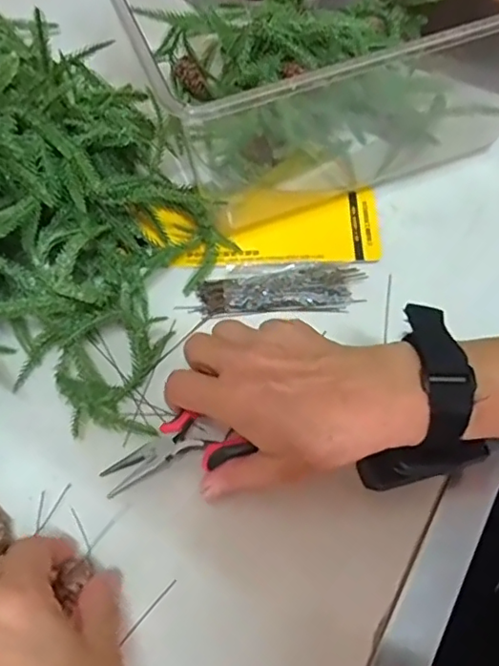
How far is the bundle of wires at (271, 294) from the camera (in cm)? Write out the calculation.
Endpoints: (177, 308), (361, 299)
Actual size ≈ 13.6 cm
Apparent size = √((361 − 177)² + (308 − 299)²) = 184 px
Focal length ≈ 580 px
Depth = focal length × actual size / apparent size = 580 × 13.6 / 184 = 42.9 cm
